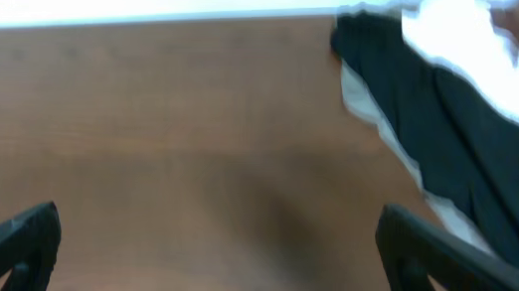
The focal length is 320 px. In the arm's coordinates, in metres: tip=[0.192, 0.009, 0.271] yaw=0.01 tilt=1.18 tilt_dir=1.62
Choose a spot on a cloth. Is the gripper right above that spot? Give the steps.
Cloth: pixel (472, 150)
Spot straight below the gripper: below the image
Gap right in the image ≈ 0.277 m
Gap up in the image ≈ 0.183 m
Image right, in the arm's axes = (cos(yaw), sin(yaw)) = (cos(0.01), sin(0.01)) = (1.000, 0.010)
Image up, in the arm's axes = (-sin(yaw), cos(yaw)) = (-0.010, 1.000)
Move = gap right * image right + gap up * image up = 0.277 * (1.000, 0.010) + 0.183 * (-0.010, 1.000) = (0.275, 0.186) m
New position = tip + move = (0.192, 0.009) + (0.275, 0.186) = (0.467, 0.195) m
Length of the move = sqrt(0.275^2 + 0.186^2) = 0.332 m
Lined up (within 0.02 m)? 0.332 >= 0.02, so no
